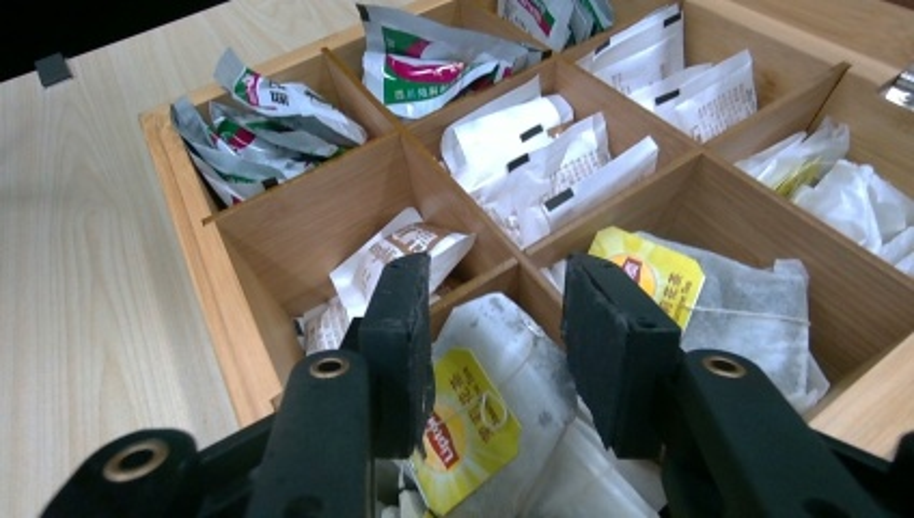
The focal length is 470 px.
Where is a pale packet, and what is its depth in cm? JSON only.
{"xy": [408, 236], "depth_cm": 16.5}
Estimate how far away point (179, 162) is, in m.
0.166
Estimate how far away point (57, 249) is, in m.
0.253
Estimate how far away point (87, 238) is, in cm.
25.6
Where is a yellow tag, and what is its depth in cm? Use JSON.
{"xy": [667, 275], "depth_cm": 13.2}
